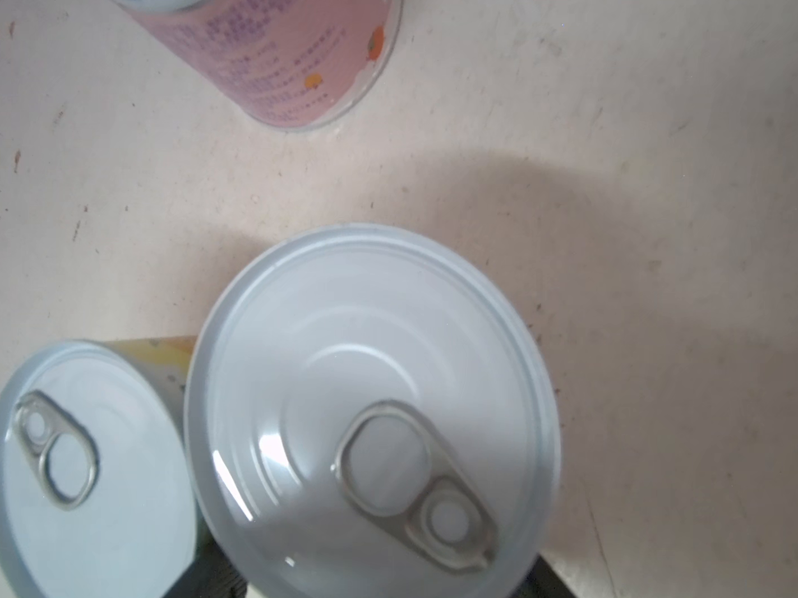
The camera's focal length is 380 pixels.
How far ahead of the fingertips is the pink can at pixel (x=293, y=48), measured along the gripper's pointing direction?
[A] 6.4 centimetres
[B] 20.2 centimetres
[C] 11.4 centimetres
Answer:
A
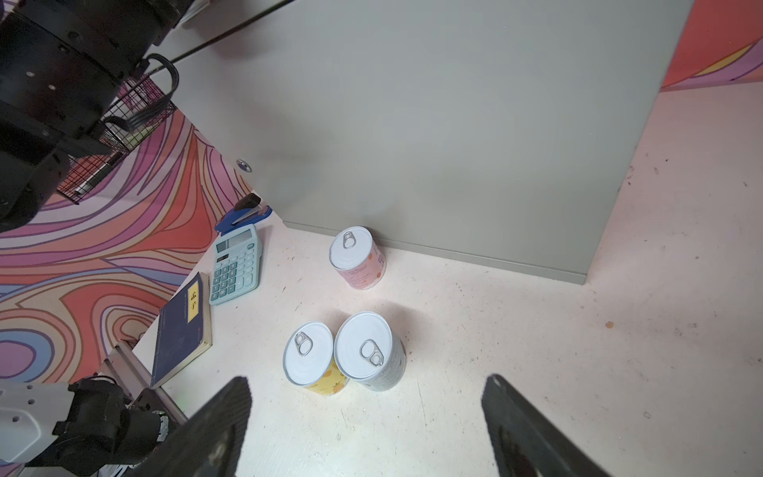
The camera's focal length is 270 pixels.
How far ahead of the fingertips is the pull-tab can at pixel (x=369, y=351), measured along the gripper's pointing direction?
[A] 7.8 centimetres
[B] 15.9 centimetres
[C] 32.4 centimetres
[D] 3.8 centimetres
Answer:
B
